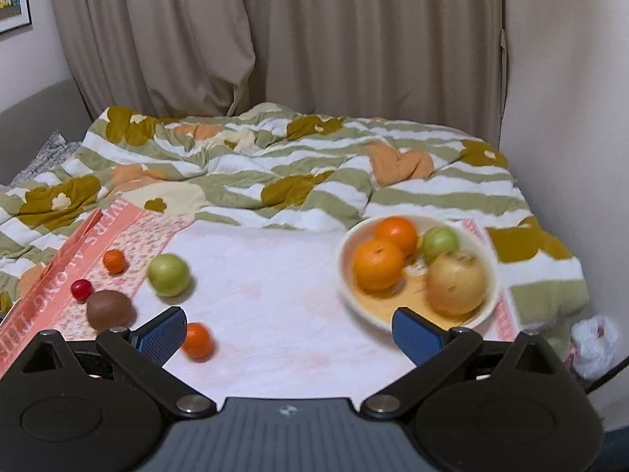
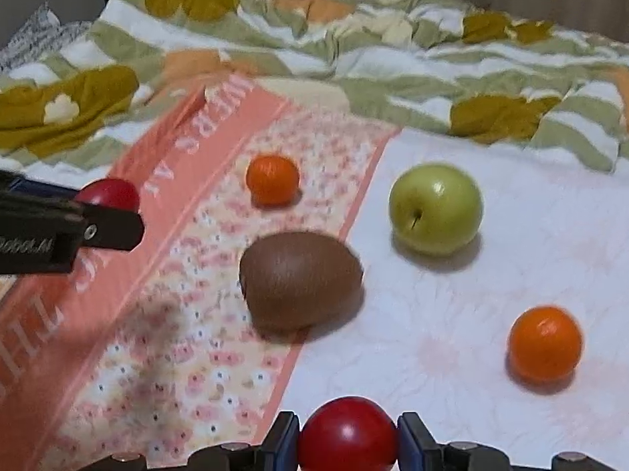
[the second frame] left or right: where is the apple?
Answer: right
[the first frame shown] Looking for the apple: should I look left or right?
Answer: left
